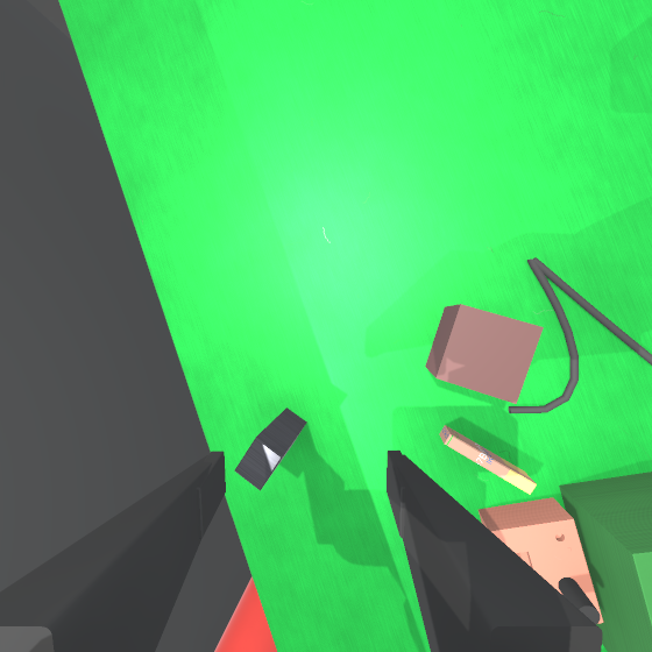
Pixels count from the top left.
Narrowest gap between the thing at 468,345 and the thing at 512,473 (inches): 1.5 inches
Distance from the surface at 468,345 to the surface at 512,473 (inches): 3.9 inches
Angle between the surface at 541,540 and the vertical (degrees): 90 deg
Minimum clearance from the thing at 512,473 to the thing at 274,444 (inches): 4.1 inches
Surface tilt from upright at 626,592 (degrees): 0 deg
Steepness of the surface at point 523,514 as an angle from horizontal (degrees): 90 deg
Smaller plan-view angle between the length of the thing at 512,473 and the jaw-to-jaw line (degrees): 29 deg
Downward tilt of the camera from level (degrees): 80 deg
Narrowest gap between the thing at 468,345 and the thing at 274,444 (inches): 4.1 inches
